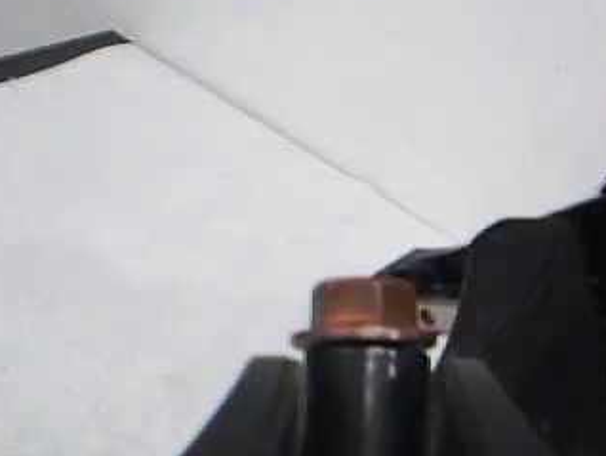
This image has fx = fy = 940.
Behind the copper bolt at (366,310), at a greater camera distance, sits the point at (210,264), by 57.1 cm.
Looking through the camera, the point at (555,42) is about 71.6 cm away.
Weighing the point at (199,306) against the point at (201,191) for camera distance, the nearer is the point at (199,306).
